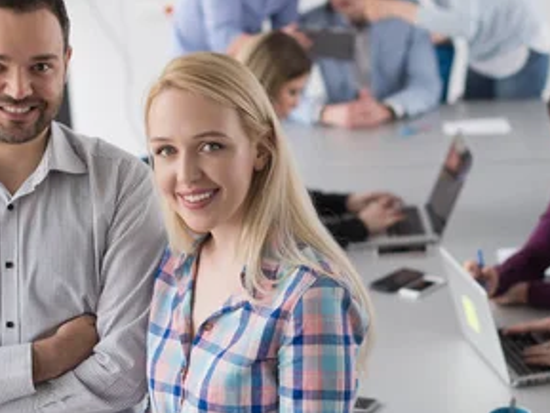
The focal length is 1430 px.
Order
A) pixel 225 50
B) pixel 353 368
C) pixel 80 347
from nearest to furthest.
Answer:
pixel 353 368
pixel 80 347
pixel 225 50

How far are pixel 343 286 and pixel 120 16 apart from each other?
556 cm

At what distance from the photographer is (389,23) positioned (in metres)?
5.55

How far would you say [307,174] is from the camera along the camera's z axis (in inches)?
195

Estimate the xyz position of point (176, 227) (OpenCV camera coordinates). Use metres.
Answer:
(-0.15, 0.03, 2.17)

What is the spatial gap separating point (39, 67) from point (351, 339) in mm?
673

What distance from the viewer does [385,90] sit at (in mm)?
5672

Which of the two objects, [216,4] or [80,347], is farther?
[216,4]

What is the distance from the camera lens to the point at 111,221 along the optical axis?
2309 millimetres

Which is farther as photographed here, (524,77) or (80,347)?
(524,77)

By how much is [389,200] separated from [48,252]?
2.18m

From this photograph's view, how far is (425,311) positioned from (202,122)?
1785 mm

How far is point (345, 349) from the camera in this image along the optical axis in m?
1.94

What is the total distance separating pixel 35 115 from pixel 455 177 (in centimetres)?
208

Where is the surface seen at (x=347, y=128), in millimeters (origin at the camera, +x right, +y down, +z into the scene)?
(278, -300, 5479)

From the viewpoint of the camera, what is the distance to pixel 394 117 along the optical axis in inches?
218

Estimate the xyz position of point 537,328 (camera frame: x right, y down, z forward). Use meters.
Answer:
(0.63, 0.29, 3.40)

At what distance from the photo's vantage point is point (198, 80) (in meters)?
2.03

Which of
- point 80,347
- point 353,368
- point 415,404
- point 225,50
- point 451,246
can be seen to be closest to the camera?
point 353,368

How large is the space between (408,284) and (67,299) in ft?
5.54

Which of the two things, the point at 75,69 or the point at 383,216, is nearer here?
the point at 383,216

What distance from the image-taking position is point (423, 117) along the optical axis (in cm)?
556

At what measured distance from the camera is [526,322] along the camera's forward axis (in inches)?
138
